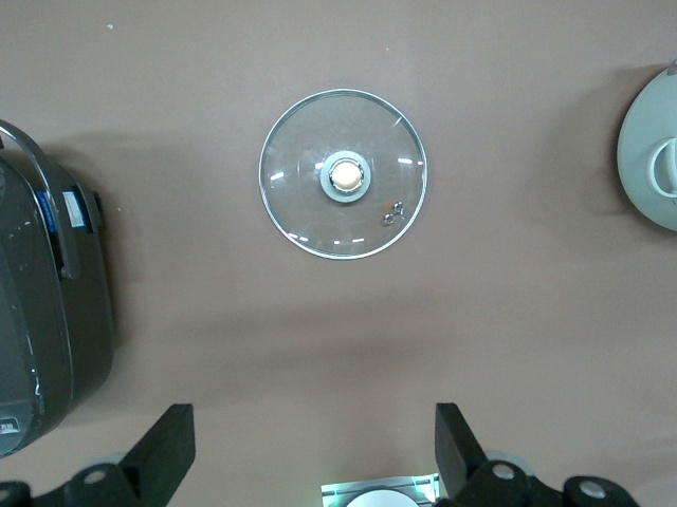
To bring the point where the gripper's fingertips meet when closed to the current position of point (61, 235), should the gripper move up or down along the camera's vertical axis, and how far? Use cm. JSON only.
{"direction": "up", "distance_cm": 8.8}

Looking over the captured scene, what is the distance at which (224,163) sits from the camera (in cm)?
58.3

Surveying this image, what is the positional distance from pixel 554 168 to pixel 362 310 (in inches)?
13.96

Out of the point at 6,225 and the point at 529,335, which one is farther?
the point at 529,335

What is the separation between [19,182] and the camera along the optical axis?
16.91 inches

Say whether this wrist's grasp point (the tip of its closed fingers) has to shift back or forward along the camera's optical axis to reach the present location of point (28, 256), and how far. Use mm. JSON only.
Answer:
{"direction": "forward", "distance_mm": 263}

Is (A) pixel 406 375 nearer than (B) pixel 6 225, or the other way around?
(B) pixel 6 225

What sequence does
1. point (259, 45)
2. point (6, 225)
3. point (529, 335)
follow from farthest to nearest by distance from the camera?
point (529, 335) → point (259, 45) → point (6, 225)

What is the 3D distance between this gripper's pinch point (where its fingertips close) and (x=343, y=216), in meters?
0.455

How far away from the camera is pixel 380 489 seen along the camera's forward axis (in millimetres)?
672

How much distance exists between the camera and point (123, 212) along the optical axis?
1.931 feet

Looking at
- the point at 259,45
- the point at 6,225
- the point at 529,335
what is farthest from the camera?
the point at 529,335

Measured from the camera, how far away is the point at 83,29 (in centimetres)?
54.8

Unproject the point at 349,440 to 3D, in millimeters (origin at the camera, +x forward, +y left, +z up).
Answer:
(658, -13, -295)

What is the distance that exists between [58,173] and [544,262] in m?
0.673

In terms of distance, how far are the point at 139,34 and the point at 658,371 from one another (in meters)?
0.934

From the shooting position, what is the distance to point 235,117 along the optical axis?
1.883ft

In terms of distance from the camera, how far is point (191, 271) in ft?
1.988

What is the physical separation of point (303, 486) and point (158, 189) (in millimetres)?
521

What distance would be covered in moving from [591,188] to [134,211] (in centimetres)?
67.4

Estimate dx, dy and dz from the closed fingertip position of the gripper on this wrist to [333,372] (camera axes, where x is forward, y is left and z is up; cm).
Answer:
(47.5, 0.2, -11.6)

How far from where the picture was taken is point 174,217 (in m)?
0.592

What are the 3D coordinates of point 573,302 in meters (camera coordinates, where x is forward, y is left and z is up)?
(0.636, -0.362, -0.070)

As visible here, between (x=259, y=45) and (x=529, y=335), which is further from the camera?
(x=529, y=335)

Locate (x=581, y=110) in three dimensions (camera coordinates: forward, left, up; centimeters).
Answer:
(59.0, -34.7, 21.5)

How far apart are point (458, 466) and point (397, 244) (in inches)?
19.69

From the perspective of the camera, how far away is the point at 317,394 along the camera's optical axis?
64.4 cm
